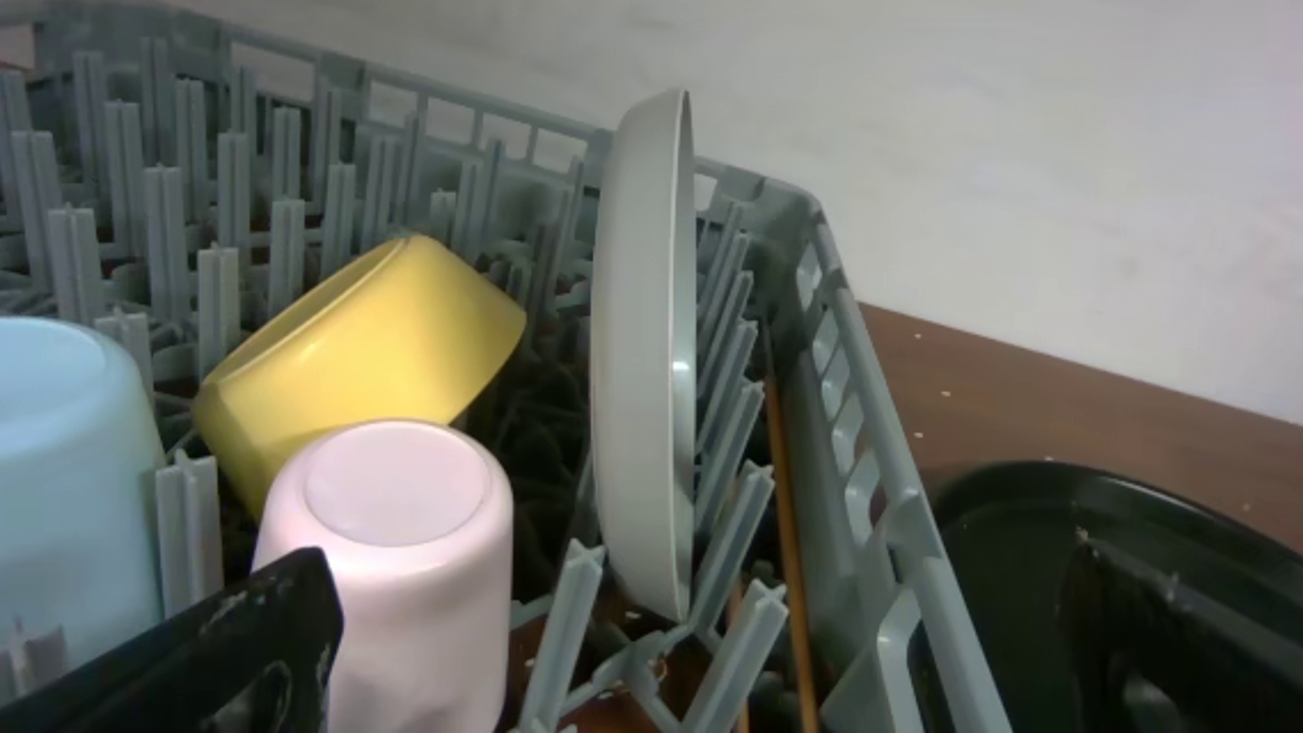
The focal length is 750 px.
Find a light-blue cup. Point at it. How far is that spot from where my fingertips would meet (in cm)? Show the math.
Where the fingertips would meet: pixel (698, 585), depth ≈ 9.5 cm
Light-blue cup: pixel (65, 434), depth ≈ 17.3 cm
Ahead = object depth - fingertip depth = 17.3 - 9.5 = 7.8 cm
Right of the fingertips ≈ -15.0 cm
Down from the fingertips ≈ -0.7 cm
Straight-line distance = √(ahead² + right² + down²) = √(7.8² + (-15.0)² + (-0.7)²) = 16.9 cm
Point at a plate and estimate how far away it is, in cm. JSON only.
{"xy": [644, 278], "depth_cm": 20.1}
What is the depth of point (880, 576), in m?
0.26
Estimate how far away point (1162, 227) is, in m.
0.62
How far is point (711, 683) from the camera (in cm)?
22.4
